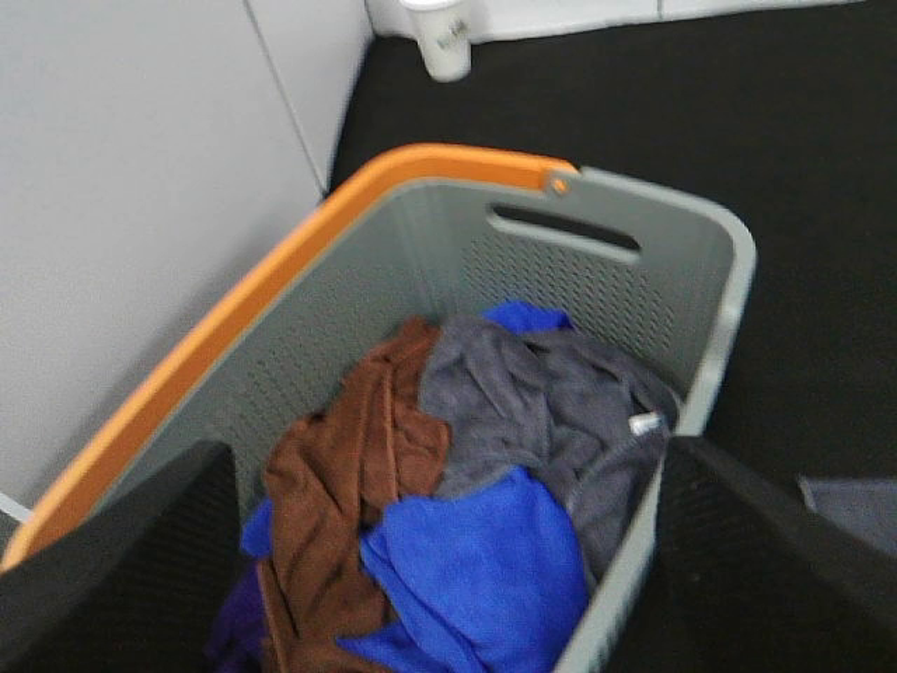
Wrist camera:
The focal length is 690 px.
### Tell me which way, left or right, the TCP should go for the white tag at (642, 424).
right

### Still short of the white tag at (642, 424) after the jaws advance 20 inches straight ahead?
no

